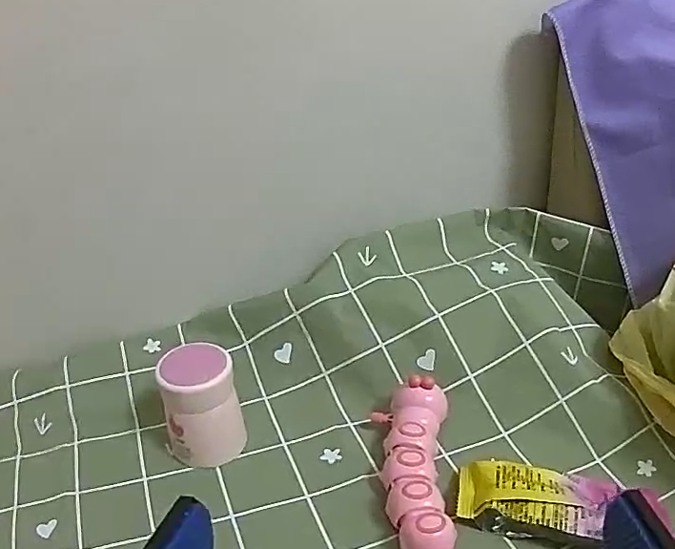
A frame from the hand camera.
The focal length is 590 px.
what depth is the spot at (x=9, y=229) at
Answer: about 37 cm
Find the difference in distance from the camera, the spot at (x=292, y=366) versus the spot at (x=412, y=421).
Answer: about 7 cm
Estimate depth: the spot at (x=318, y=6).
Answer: about 39 cm
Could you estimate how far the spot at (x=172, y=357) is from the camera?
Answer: about 36 cm
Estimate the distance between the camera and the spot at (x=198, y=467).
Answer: about 35 cm
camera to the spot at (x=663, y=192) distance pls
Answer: about 43 cm
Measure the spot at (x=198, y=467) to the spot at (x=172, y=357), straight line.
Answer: about 7 cm
